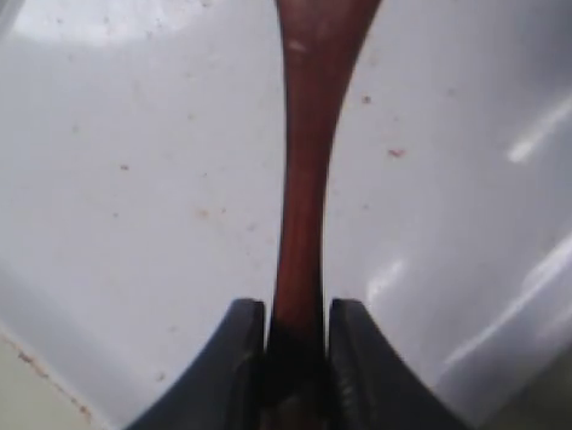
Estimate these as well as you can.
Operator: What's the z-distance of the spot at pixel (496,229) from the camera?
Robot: Around 6.3 in.
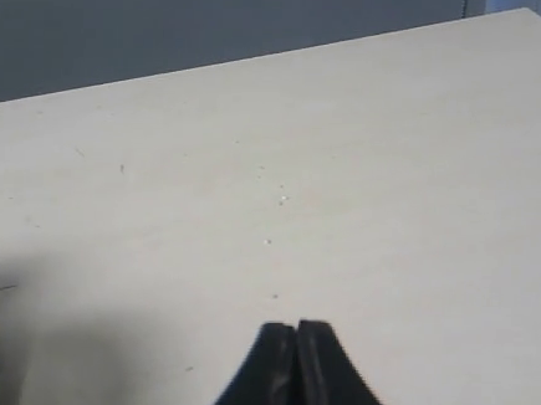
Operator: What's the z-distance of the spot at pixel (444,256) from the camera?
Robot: Around 15.1 in.
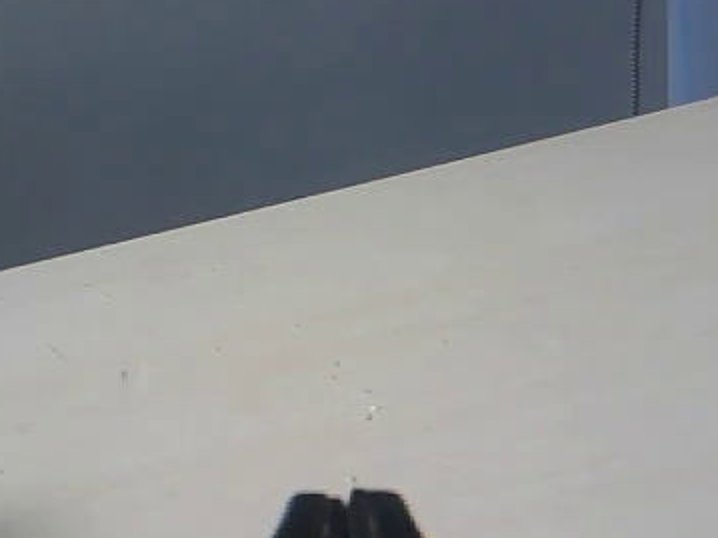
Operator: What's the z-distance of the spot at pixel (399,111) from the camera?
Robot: Around 37.5 in.
